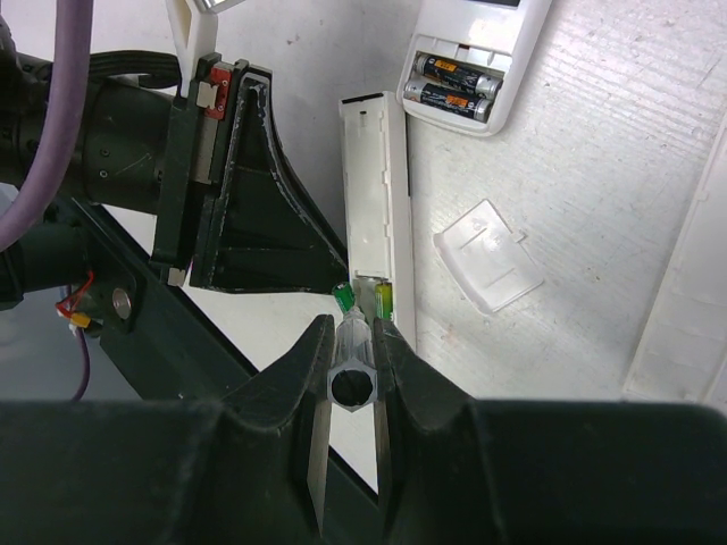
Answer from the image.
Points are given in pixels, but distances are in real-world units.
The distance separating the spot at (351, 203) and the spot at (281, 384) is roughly 6.4 in.
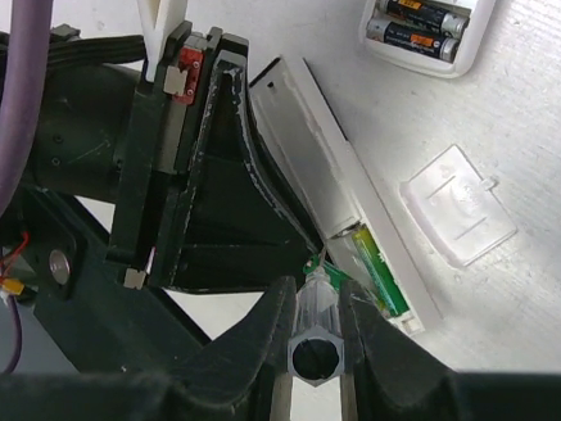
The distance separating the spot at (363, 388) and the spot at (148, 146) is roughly 5.4 in.
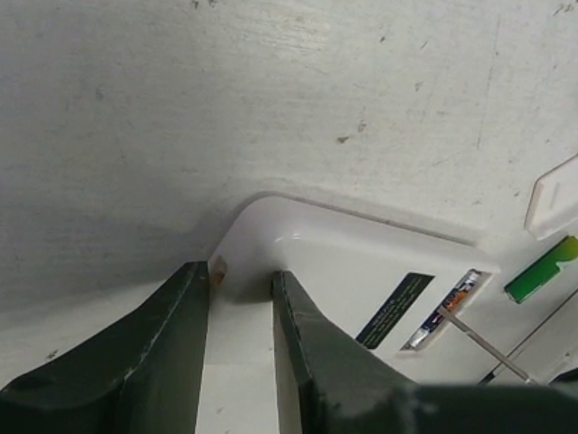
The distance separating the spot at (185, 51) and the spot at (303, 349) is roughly 2.5 in.
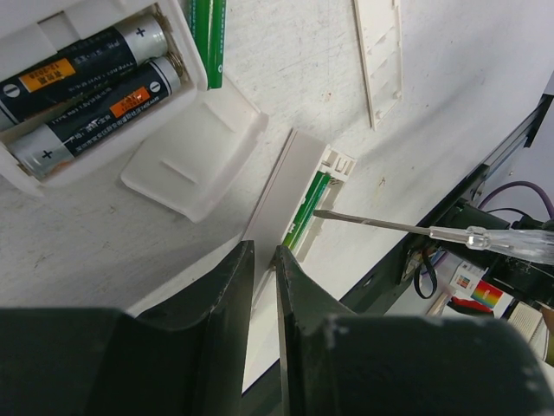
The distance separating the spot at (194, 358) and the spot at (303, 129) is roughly 4.8 in.
